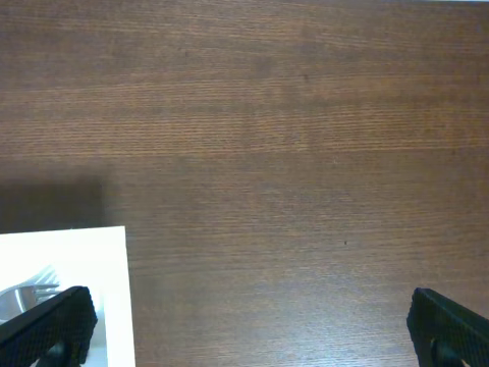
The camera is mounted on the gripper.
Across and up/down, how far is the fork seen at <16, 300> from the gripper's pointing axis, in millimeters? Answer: Left by 191 mm and down by 129 mm
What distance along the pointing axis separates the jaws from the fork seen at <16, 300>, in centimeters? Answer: Roughly 13.2 cm
